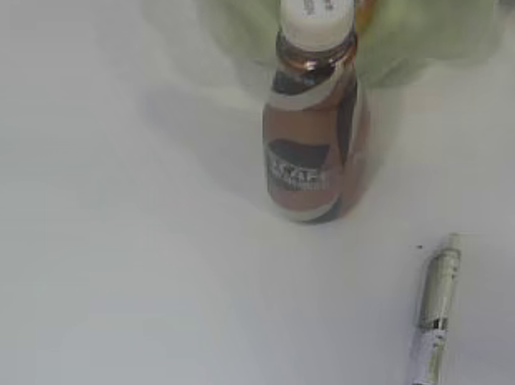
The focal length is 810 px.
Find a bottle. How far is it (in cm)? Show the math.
Location: (316, 116)
Endpoints: (269, 97), (364, 97)
Size in pixels = 364 − 269 = 95 px
True size ≈ 4.7 cm
Distance = focal length × true size / size in pixels = 810 × 4.7 / 95 = 40.1 cm
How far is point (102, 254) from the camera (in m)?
0.494
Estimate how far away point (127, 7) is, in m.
0.579
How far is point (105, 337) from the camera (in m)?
0.470
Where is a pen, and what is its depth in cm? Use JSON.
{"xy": [441, 271], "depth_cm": 45.5}
